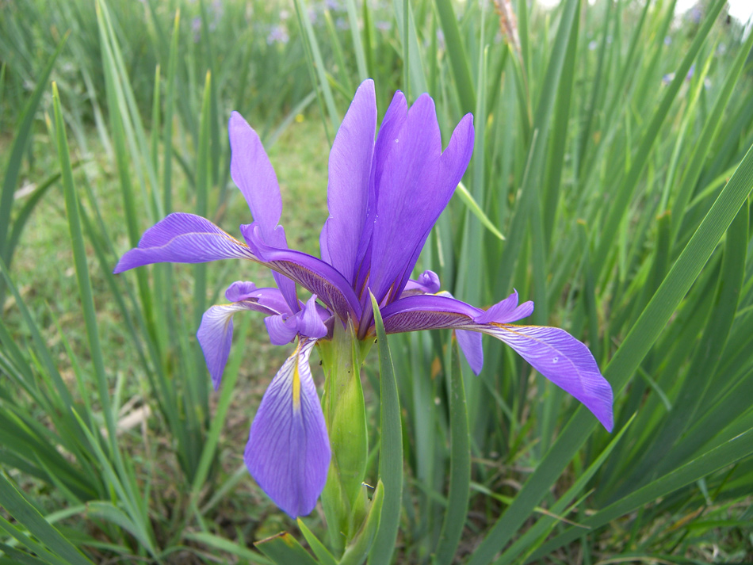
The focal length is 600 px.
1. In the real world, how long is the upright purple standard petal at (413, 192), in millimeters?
47 millimeters
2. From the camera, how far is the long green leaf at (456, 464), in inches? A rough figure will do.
7 inches
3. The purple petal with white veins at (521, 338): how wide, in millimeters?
19 millimeters
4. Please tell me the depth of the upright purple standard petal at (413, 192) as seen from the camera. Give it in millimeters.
138 millimeters
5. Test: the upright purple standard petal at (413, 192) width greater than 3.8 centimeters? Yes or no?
no
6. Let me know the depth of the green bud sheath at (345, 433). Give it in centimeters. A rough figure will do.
14 centimeters
